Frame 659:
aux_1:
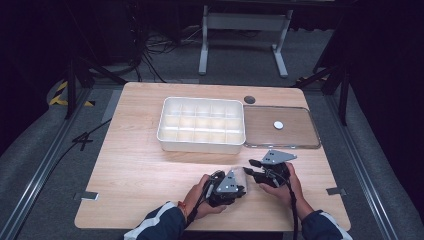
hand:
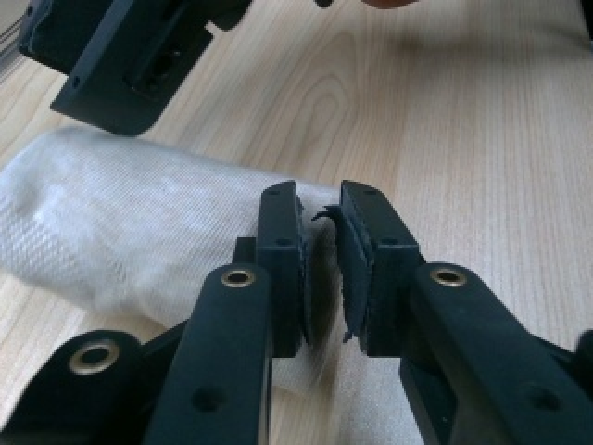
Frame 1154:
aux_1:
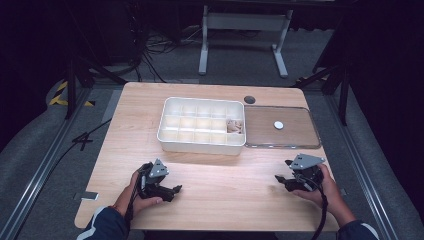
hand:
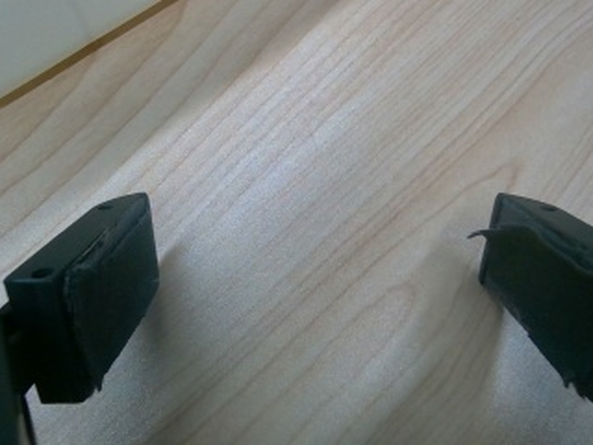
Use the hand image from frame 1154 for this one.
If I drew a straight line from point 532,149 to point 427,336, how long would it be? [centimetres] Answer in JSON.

{"result_cm": 7}

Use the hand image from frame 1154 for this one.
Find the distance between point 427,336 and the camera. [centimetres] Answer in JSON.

{"result_cm": 9}

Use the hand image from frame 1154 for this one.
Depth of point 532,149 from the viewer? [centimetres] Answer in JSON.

{"result_cm": 12}

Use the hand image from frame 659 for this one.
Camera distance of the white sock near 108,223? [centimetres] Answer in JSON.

{"result_cm": 10}

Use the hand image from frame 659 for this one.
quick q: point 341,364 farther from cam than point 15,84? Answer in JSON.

{"result": false}

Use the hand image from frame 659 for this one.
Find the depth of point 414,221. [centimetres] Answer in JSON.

{"result_cm": 14}

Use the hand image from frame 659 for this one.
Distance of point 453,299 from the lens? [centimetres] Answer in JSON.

{"result_cm": 7}

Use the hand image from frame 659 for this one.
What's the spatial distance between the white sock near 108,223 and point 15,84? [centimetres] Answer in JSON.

{"result_cm": 14}

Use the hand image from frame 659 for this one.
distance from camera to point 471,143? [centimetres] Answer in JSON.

{"result_cm": 16}

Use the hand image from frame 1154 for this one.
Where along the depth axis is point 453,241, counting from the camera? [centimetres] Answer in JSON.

{"result_cm": 10}

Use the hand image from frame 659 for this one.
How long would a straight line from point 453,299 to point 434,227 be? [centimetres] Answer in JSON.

{"result_cm": 8}

